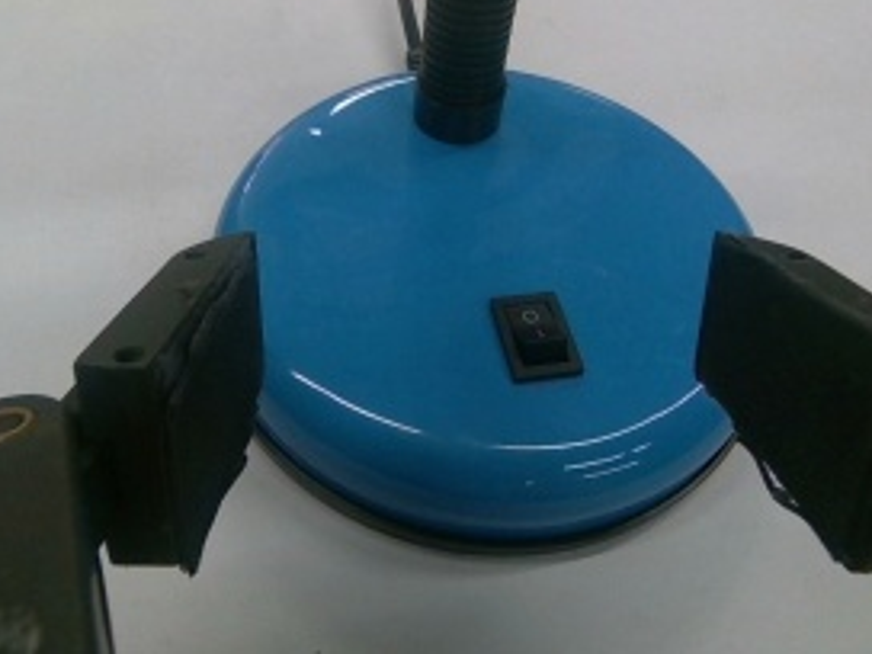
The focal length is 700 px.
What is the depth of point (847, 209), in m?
0.21
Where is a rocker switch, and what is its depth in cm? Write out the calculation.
Position in the image: (536, 335)
Edges: (506, 346), (567, 327)
Apparent size = sqrt((567 - 506)^2 + (346 - 327)^2) = 64 px
Real size: about 1.4 cm
Depth = focal length * real size / apparent size = 700 * 1.4 / 64 = 15.3 cm
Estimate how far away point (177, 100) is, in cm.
23.4
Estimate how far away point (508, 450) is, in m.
0.14
